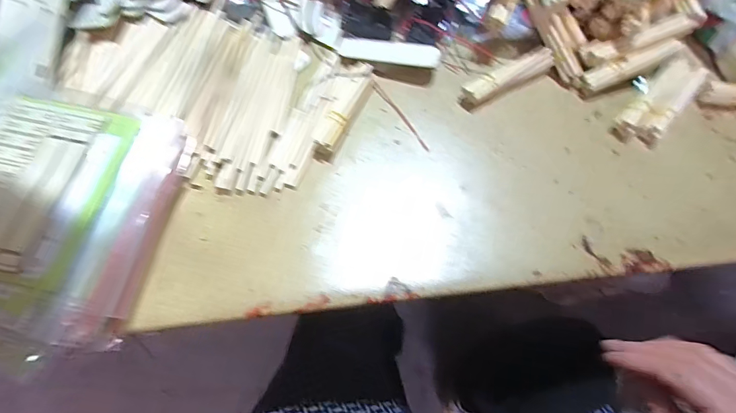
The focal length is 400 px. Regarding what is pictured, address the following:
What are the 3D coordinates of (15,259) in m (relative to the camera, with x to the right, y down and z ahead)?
(-0.238, 0.036, 0.270)

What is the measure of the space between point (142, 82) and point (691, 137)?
0.54 m

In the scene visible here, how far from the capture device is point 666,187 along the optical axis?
385mm

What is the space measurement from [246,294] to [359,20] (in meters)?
0.29

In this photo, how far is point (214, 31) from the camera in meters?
0.40

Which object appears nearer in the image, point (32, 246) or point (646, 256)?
point (32, 246)

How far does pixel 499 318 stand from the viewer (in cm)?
88.0

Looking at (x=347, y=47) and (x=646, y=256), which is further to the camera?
(x=347, y=47)

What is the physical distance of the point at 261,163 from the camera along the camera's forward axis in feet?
1.20

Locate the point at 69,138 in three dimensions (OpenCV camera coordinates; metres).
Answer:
(-0.229, -0.052, 0.306)

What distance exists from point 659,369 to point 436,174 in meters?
0.22

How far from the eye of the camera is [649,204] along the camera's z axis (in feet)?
1.23

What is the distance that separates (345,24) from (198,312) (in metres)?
0.31

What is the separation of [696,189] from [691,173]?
0.02 m

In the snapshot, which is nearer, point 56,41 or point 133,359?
point 56,41

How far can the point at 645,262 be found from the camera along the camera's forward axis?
34.5 cm

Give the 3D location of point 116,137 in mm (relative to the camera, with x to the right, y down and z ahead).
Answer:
(-198, -54, 315)

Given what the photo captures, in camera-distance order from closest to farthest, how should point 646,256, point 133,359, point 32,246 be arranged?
point 32,246 < point 646,256 < point 133,359

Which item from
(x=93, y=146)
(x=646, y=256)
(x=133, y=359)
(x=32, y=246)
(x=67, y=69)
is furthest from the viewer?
(x=133, y=359)

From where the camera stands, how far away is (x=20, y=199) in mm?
285

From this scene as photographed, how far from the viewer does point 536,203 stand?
1.188ft

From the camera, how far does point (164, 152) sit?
33.0 cm

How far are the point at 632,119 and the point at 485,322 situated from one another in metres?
0.62
